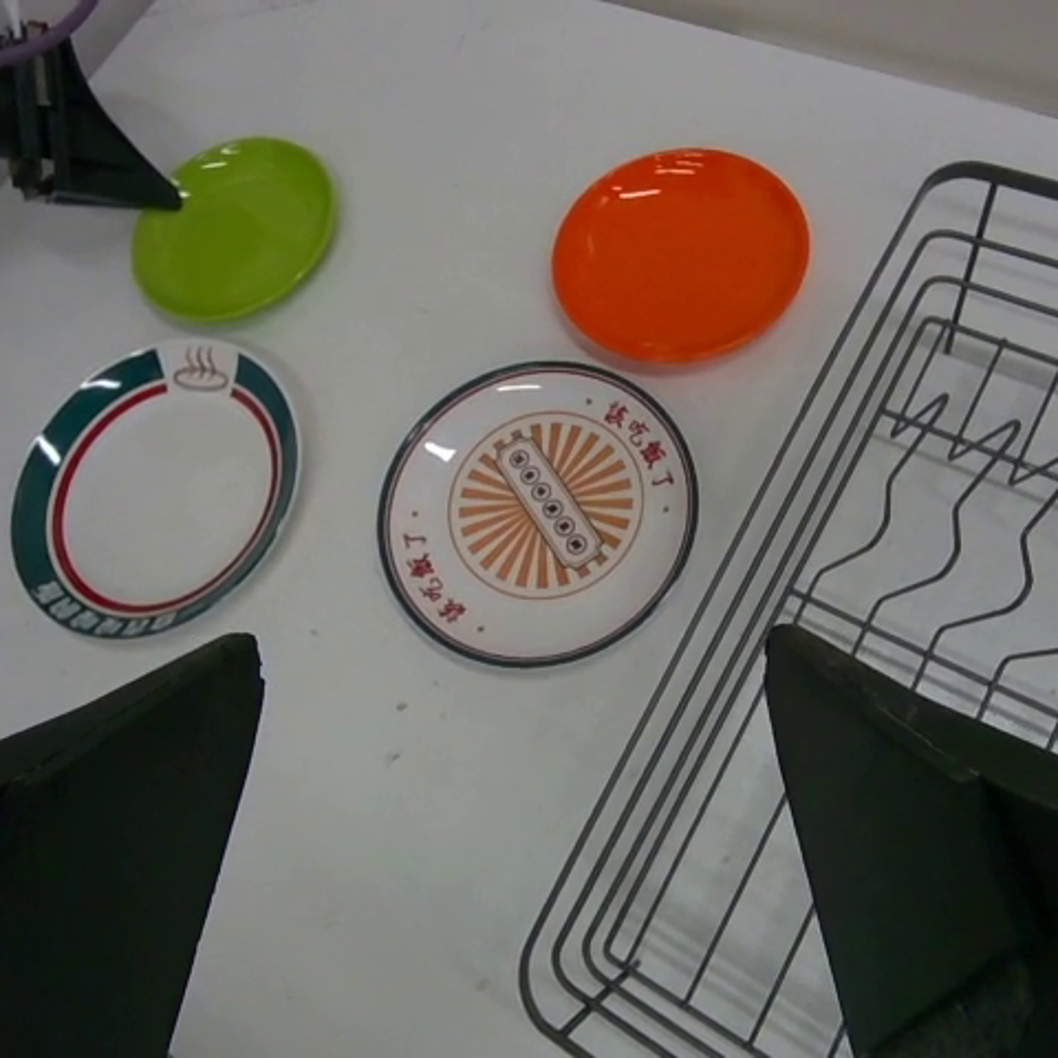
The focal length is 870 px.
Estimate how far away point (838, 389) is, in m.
0.482
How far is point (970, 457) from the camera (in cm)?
45.3
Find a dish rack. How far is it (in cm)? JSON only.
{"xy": [995, 508], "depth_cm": 44.1}
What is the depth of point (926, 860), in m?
0.086
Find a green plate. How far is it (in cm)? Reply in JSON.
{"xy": [252, 230], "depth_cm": 60.6}
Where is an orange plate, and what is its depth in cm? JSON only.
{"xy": [682, 252], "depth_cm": 52.7}
